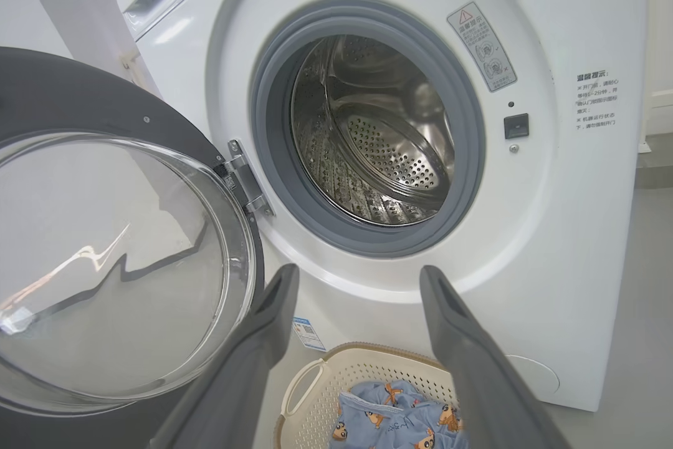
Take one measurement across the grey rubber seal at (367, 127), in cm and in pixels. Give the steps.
True span: about 30.9 cm
Opposite edges: (275, 35), (460, 220)
Span in pixels = sqrt((460 - 275)^2 + (220 - 35)^2) = 262 px
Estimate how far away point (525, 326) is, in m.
0.39
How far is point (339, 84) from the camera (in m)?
0.65
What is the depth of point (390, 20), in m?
0.29
